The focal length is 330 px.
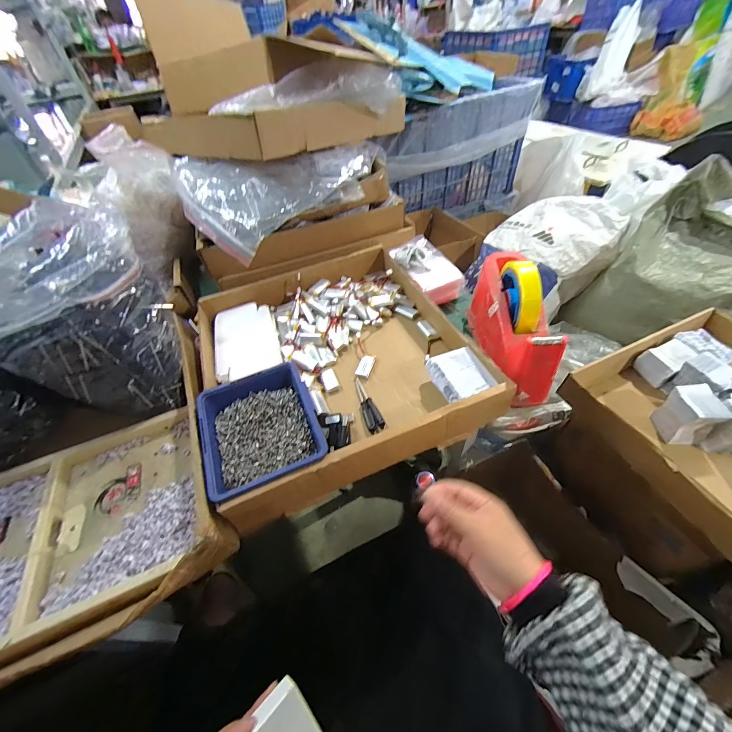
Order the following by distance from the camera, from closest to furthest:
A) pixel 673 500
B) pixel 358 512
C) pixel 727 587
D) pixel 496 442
pixel 673 500, pixel 727 587, pixel 496 442, pixel 358 512

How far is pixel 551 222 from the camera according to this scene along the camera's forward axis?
1067 millimetres

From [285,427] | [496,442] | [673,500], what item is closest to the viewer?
[285,427]

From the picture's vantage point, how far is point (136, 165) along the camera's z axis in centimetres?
53.8

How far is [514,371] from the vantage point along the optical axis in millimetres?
385

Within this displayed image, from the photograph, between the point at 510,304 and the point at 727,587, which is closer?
the point at 510,304

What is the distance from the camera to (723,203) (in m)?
0.95

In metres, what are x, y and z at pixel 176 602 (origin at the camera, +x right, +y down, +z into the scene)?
(-0.463, 0.578, 0.797)

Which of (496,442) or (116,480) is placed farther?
(496,442)

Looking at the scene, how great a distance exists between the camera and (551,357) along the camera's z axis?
35.5 cm

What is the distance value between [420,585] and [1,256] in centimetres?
69.5

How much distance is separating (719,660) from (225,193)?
1.07 m

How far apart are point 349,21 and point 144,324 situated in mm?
1363

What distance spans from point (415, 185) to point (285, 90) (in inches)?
38.86

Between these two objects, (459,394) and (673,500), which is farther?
(673,500)

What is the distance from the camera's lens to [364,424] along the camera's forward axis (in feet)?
1.35

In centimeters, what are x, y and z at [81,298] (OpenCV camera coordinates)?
(-30.1, -7.2, 34.5)

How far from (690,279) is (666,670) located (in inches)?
40.82

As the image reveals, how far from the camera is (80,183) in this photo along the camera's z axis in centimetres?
110.6

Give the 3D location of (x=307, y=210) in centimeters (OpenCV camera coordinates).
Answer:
(-9.5, -25.0, 52.7)

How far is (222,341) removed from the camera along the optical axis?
1.704 ft

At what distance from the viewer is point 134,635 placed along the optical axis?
51.6 cm

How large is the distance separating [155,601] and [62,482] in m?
0.21
